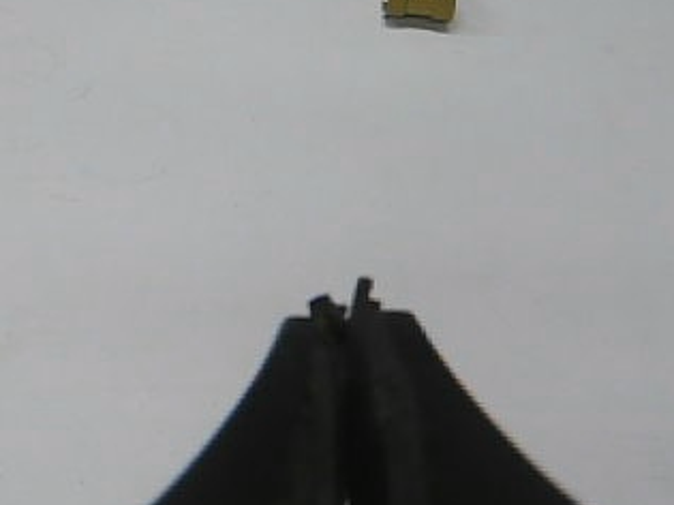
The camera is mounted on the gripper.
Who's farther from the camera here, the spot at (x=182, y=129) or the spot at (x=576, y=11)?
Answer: That would be the spot at (x=576, y=11).
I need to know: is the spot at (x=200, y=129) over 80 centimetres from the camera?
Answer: No.
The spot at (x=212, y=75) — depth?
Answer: That's 47.4 centimetres.
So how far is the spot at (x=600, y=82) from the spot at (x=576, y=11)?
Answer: approx 5.3 centimetres
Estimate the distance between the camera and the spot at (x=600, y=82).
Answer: Roughly 50.4 centimetres from the viewpoint.
